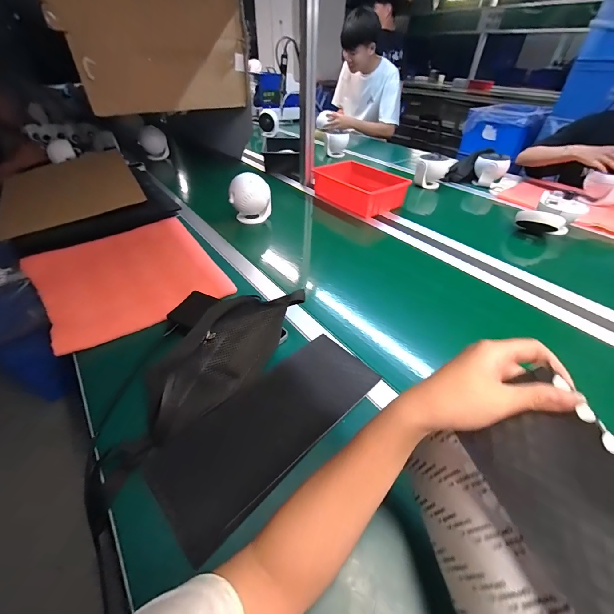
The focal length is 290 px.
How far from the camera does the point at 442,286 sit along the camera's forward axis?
87.7cm

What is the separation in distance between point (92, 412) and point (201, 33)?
4.069 ft

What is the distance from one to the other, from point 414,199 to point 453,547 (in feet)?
3.845

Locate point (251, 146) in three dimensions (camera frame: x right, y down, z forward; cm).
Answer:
(-40.3, -116.9, 213.4)

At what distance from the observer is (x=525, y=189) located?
121.9 cm

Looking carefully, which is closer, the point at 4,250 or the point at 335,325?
the point at 335,325

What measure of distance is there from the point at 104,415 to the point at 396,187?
3.054ft

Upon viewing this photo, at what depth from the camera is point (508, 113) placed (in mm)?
1885

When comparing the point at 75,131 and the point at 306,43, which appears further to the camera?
the point at 75,131

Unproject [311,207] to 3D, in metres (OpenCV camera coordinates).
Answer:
(0.017, -0.406, 1.200)

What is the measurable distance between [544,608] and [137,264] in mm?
798

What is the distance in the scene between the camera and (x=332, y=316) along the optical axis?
0.574 meters

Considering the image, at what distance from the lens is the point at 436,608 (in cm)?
29.0

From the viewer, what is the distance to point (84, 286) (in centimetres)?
62.2

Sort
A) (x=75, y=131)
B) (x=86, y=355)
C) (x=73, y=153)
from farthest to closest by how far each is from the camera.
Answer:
1. (x=75, y=131)
2. (x=73, y=153)
3. (x=86, y=355)

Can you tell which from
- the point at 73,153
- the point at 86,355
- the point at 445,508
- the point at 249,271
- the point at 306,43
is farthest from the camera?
the point at 73,153

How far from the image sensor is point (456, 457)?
0.789ft

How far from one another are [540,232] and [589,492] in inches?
35.27

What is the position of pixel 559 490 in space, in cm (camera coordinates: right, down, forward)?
(16.6, 12.0, 19.2)

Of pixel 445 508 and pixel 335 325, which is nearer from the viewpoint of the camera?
pixel 445 508

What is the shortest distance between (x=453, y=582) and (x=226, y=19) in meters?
1.518

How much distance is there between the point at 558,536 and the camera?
0.184 meters

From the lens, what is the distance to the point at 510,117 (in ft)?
6.115
